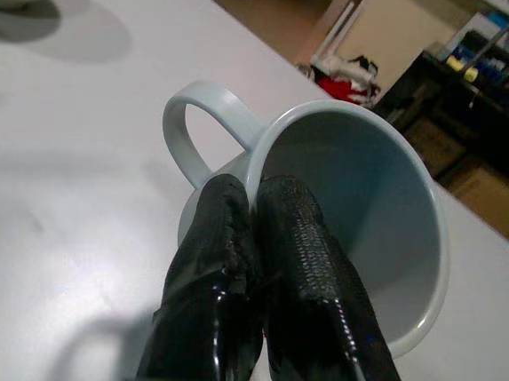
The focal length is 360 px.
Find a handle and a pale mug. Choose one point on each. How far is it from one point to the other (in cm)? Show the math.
Handle: pixel (210, 97), depth ~ 11.5 cm
Pale mug: pixel (371, 185), depth ~ 13.3 cm
Offset in the image plane ~ 6.6 cm
Depth offset = 13.3 - 11.5 = 1.8 cm
Straight-line distance = sqrt(offset in the image plane**2 + depth offset**2) = sqrt(6.6**2 + 1.8**2) = 6.8 cm
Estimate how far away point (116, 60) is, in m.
0.338
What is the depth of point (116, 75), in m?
0.321
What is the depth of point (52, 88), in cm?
27.4
